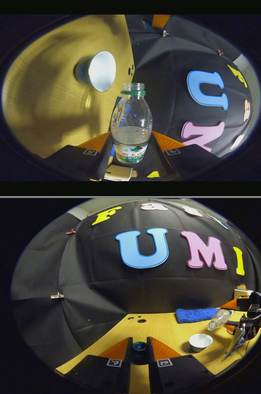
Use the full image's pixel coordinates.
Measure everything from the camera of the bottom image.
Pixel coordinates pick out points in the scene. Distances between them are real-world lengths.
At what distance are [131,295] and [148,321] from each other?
0.232m

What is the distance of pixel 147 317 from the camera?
61.7cm

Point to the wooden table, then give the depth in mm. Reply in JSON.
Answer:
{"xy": [162, 328], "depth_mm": 405}

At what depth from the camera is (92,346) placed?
0.881 ft

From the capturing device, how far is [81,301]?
23.18 inches

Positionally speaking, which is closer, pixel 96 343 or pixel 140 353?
pixel 140 353

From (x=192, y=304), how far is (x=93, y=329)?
30.96 inches

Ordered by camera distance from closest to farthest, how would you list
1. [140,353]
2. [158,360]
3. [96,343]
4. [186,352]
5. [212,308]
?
1. [158,360]
2. [140,353]
3. [186,352]
4. [96,343]
5. [212,308]

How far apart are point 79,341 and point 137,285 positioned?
2.177 feet

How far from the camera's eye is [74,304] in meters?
0.551

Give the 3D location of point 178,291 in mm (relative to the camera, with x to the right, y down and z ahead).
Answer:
(302, -34, 495)

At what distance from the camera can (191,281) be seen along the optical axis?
0.437m

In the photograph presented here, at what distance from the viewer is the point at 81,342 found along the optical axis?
0.528 m

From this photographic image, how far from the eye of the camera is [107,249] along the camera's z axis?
50.2cm

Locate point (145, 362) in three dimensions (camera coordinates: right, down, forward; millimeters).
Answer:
(18, 105, 87)

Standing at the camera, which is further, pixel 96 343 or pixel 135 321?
pixel 135 321

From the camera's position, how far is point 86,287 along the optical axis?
0.616 meters

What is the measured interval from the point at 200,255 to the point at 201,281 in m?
0.193
